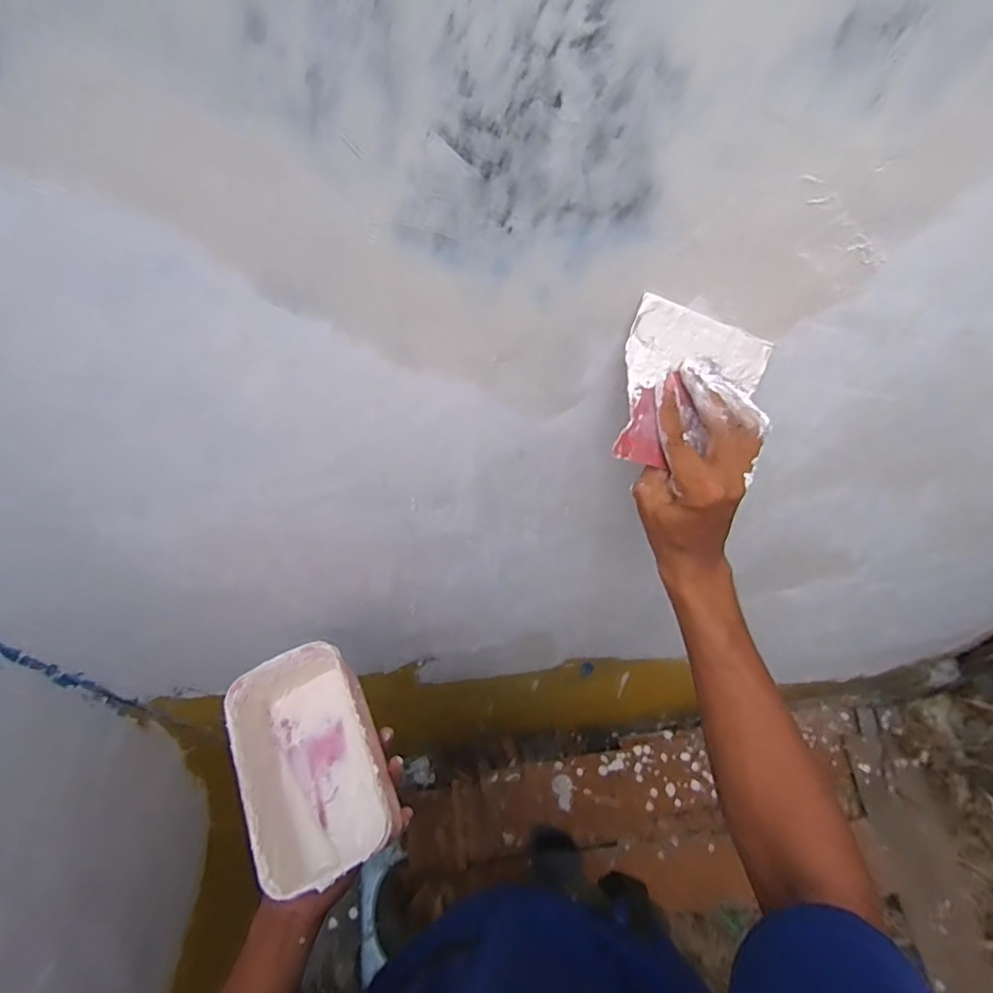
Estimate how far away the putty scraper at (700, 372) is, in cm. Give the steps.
Edge pixels: (662, 297), (662, 469)
True size: about 12.2 cm
Size in the image = 469 - 297 = 172 px
Focal length: about 570 px
Depth = focal length * true size / size in the image = 570 * 12.2 / 172 = 40.4 cm
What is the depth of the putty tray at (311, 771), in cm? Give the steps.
Edge pixels: (272, 657), (334, 883)
True size: about 21.5 cm
Size in the image = sqrt((334 - 272)^2 + (883 - 657)^2) = 234 px
Depth = focal length * true size / size in the image = 570 * 21.5 / 234 = 52.4 cm
